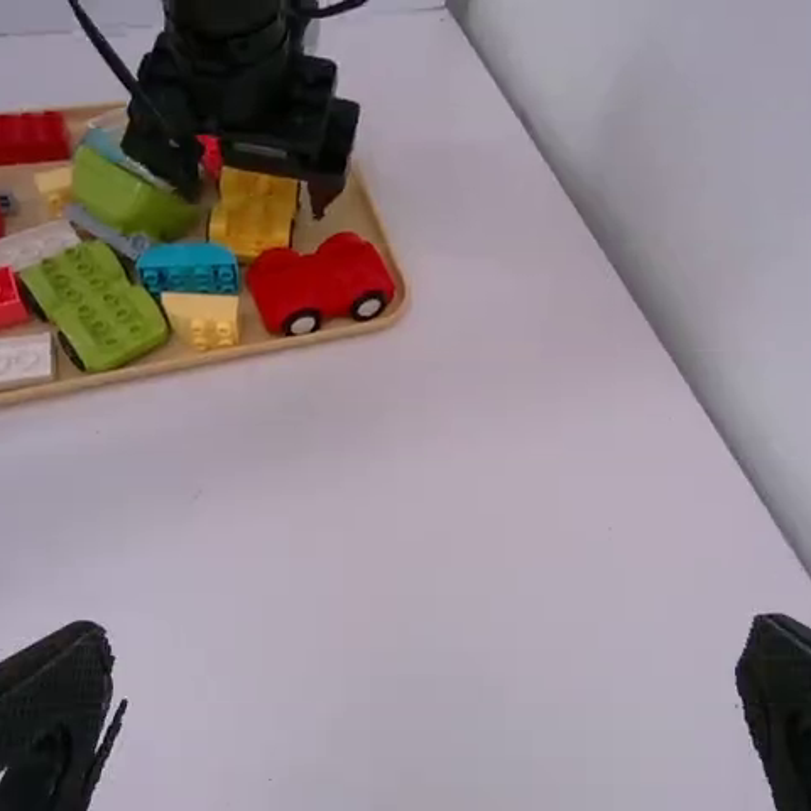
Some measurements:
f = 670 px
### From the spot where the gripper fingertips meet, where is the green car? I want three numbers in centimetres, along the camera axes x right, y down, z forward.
(-20.7, -10.0, 32.4)

